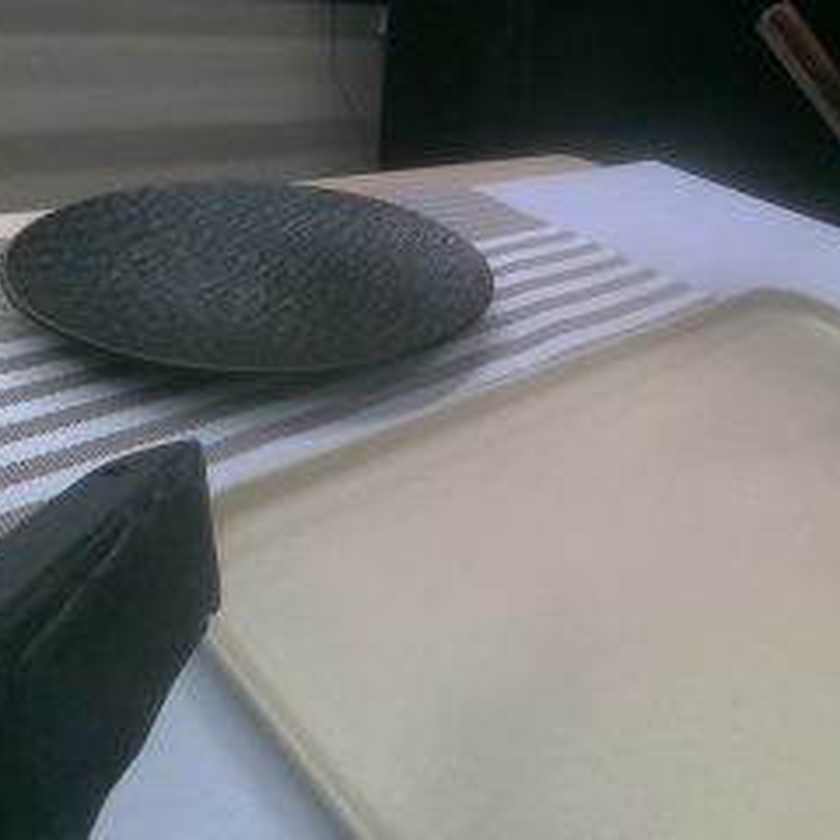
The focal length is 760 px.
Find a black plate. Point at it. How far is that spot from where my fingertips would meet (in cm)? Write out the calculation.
Where the fingertips would meet: pixel (558, 471), depth ≈ 11.4 cm
Black plate: pixel (232, 274), depth ≈ 36.2 cm
Forward = object depth - fingertip depth = 36.2 - 11.4 = 24.8 cm
Right of the fingertips ≈ -13.4 cm
Down from the fingertips ≈ -7.7 cm
Total distance = √(forward² + right² + down²) = √(24.8² + (-13.4)² + (-7.7)²) = 29.2 cm
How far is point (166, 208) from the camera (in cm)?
39.0
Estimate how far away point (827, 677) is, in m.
0.215
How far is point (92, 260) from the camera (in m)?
0.336
